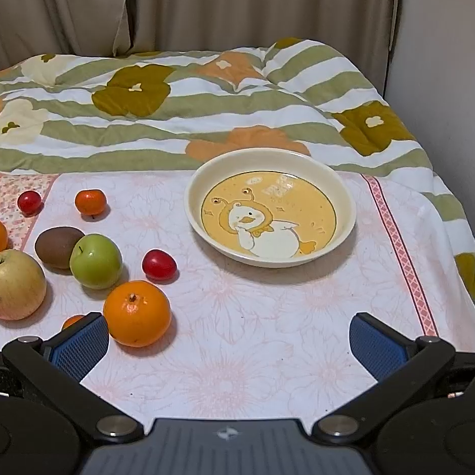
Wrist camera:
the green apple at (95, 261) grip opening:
5.3 cm
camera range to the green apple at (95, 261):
34.8 cm
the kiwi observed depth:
37.8 cm
